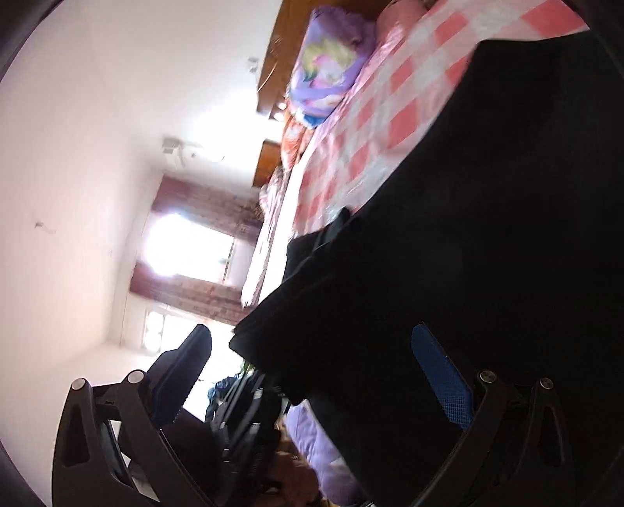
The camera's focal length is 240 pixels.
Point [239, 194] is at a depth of 4.5 metres.
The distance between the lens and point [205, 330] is 0.1 metres.
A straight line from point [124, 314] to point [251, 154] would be 3.8 metres long.
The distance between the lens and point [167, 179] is 4.0 metres.
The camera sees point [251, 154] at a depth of 3.2 metres.
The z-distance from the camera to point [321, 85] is 1.0 metres.
